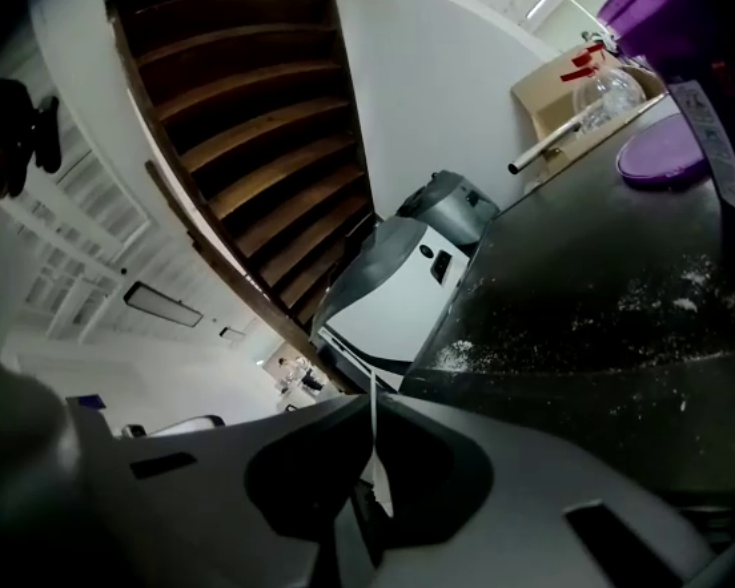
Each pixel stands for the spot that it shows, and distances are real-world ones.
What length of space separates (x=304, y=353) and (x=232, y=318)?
10.606 ft

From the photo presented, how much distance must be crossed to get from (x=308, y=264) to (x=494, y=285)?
1.56 m

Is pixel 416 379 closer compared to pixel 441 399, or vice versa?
pixel 441 399

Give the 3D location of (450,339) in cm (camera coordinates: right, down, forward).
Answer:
(12.4, 6.8, 28.2)

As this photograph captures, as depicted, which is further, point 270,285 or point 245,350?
point 245,350

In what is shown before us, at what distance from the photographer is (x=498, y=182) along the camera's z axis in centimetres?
109.9

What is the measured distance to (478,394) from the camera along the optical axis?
16.8 cm

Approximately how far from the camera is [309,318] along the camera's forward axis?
69.97 inches

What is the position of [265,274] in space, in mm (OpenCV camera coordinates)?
(-698, -134, 1303)

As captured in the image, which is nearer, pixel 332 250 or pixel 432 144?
pixel 432 144

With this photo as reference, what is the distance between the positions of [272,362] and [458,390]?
16.218 ft

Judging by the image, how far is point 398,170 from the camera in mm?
1463

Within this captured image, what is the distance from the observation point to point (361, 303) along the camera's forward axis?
53.1cm

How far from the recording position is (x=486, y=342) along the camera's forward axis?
0.21m

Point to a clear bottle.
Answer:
[606,93]

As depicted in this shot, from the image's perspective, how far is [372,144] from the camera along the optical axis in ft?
4.54

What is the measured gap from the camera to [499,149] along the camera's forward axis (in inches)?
37.29

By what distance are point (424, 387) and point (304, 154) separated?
144.1cm
